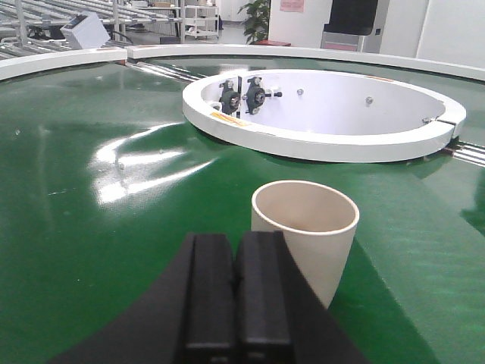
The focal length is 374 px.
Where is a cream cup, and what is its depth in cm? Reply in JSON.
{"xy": [317, 250], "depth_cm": 25.4}
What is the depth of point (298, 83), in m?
1.095
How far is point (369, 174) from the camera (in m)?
0.557
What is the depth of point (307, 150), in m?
0.576
